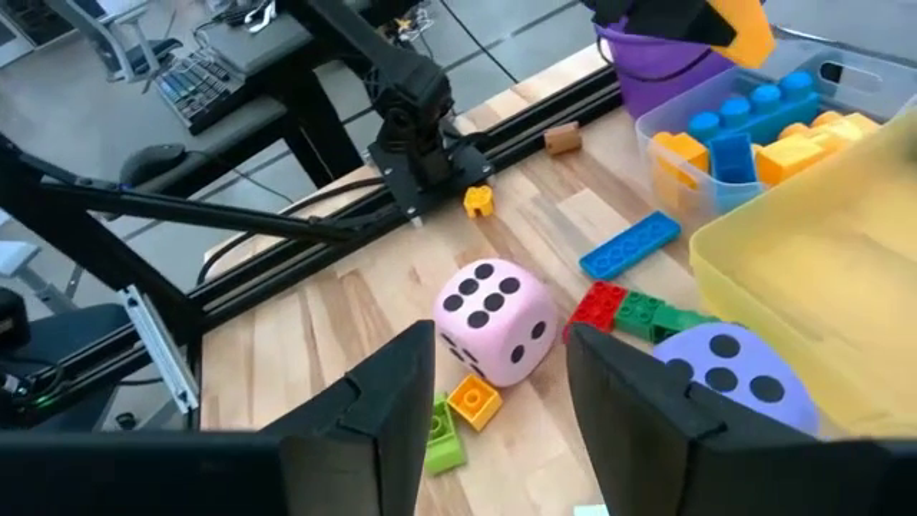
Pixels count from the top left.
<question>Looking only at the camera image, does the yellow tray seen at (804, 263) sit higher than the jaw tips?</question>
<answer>yes</answer>
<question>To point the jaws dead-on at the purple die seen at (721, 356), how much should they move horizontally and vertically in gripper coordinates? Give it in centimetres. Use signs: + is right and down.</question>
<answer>14.9, 9.9</answer>
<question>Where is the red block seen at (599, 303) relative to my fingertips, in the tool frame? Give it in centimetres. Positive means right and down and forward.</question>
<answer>11.1, 12.3, 27.4</answer>
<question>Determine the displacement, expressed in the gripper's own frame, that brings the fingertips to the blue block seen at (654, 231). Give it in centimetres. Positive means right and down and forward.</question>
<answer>17.5, 7.6, 33.4</answer>
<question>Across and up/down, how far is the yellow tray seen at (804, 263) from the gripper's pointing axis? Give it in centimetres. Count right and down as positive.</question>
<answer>28.0, 8.4</answer>
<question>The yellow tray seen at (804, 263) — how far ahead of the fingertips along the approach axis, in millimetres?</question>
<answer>270</answer>
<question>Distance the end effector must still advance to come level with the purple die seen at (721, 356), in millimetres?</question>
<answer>151</answer>
